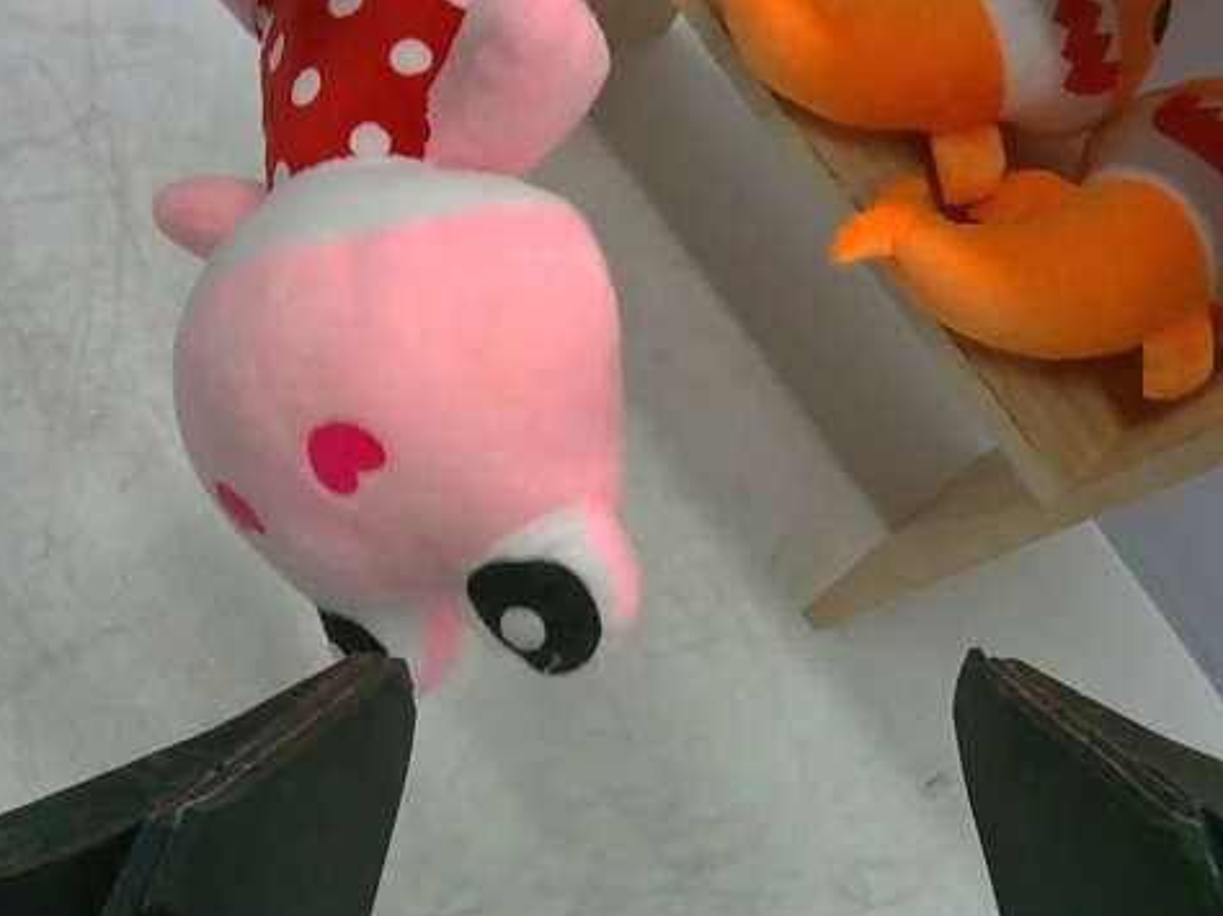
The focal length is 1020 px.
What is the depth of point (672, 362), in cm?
62.6
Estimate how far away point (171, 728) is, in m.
0.449
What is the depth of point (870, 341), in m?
0.701
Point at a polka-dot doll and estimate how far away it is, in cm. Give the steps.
Location: (398, 347)
Edges: (187, 309), (609, 286)
Span in pixels = sqrt((609 - 187)**2 + (309 - 286)**2) = 423 px
Actual span ~ 7.7 cm
Distance = focal length * actual span / span in pixels = 1020 * 7.7 / 423 = 18.6 cm
